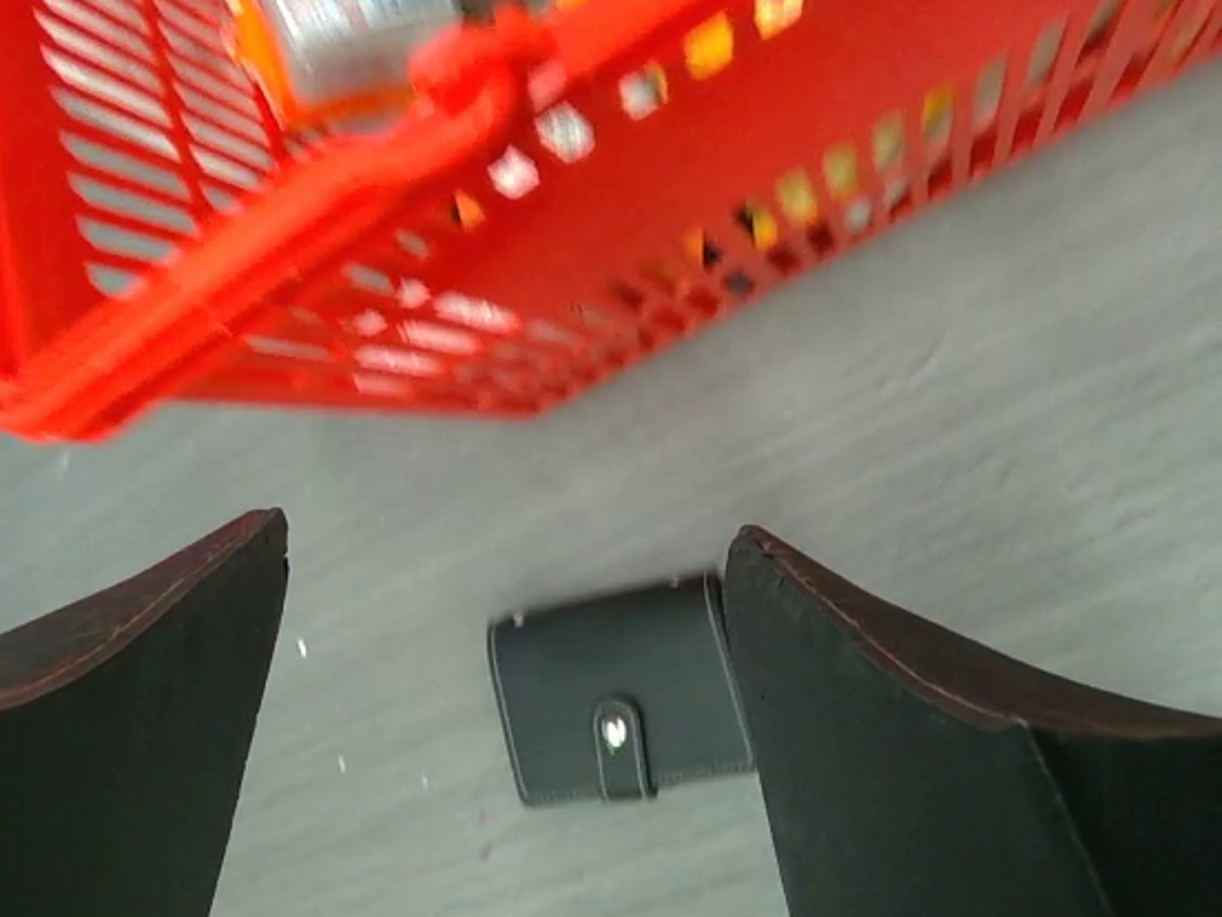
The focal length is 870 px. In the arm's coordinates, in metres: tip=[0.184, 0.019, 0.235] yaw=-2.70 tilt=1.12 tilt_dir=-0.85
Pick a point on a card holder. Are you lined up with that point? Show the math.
Card holder: at (614, 685)
Spot straight below the gripper: (792, 569)
Gap right in the image ≈ -0.067 m
Gap up in the image ≈ -0.046 m
Image right, in the arm's axes = (cos(yaw), sin(yaw)) = (cos(-2.70), sin(-2.70)) = (-0.904, -0.427)
Image up, in the arm's axes = (-sin(yaw), cos(yaw)) = (0.427, -0.904)
Move = gap right × image right + gap up × image up = -0.067 × (-0.904, -0.427) + (-0.046) × (0.427, -0.904) = (0.041, 0.070) m
Goal = tip + move = (0.184, 0.019) + (0.041, 0.070) = (0.225, 0.089) m
Distance to move = √(0.041² + 0.070²) = 0.081 m
Lined up (within 0.02 m)? 0.081 ≥ 0.02, so no
